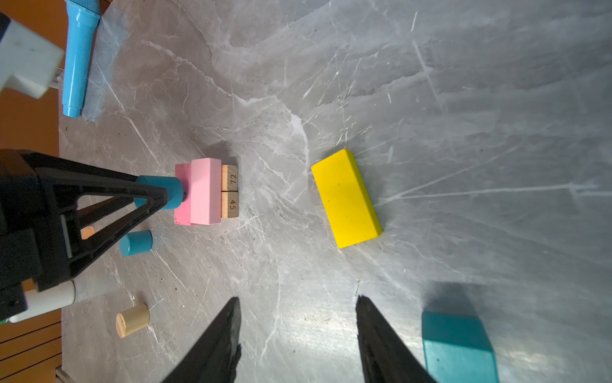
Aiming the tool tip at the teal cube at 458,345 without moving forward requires 3.1 inches to the right and 1.0 inches down.
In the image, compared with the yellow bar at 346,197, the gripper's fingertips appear lower.
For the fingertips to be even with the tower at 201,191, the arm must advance 4.9 inches.
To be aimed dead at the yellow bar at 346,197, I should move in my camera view up.
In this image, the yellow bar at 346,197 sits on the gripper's right.
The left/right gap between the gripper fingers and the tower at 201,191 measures 3.6 inches to the left.
